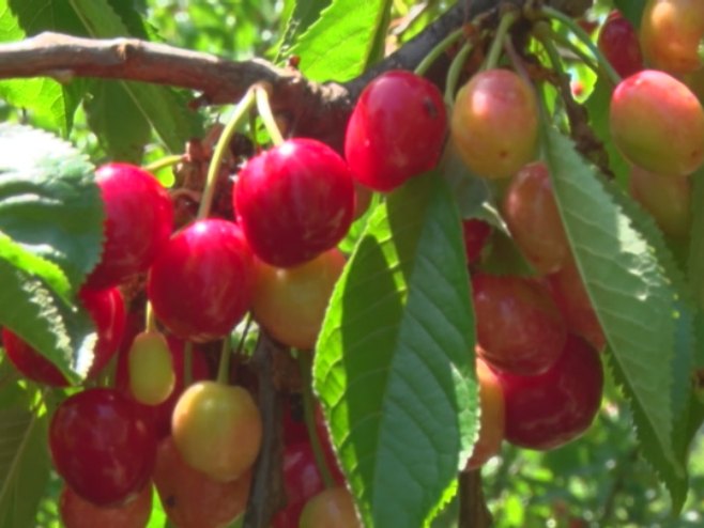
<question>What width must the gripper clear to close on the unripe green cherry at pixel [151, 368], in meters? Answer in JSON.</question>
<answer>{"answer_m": 0.008}</answer>
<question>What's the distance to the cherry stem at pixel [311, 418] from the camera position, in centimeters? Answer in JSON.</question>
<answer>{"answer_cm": 42.0}</answer>
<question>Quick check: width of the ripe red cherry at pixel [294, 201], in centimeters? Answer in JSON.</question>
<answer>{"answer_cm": 2.2}</answer>
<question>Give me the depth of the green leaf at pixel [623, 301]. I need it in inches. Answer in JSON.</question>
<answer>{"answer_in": 14.5}</answer>
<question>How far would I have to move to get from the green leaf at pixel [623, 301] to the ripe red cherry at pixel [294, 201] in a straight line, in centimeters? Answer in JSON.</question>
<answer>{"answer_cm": 6.0}</answer>
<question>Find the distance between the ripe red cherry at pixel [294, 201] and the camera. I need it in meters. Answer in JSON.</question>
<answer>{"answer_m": 0.375}</answer>
